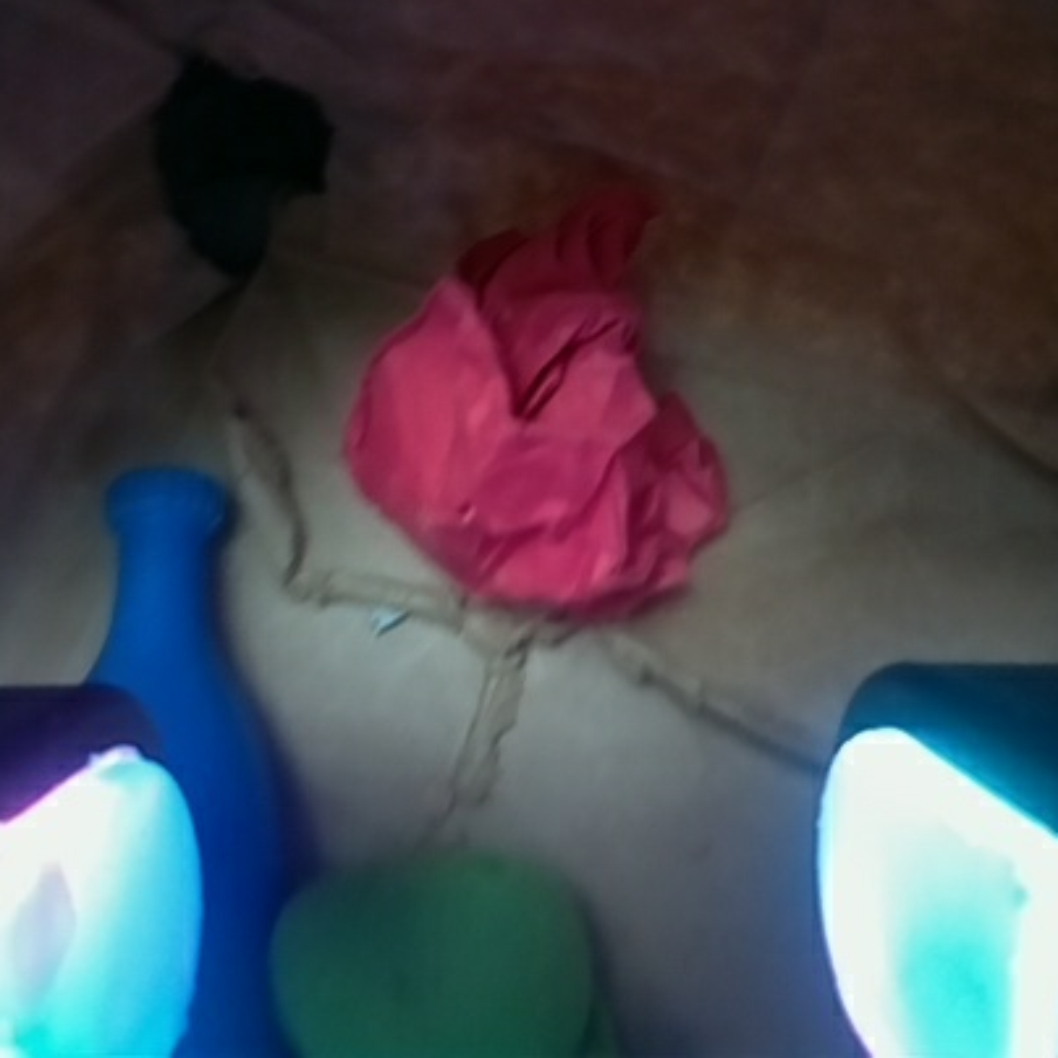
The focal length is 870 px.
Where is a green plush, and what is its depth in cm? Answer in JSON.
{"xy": [446, 954], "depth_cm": 9.7}
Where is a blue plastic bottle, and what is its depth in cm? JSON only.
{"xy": [166, 653], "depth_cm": 12.1}
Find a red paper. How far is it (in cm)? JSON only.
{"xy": [509, 436], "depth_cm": 10.1}
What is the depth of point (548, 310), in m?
0.113
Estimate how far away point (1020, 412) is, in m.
0.132
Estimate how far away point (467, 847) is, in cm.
13.0
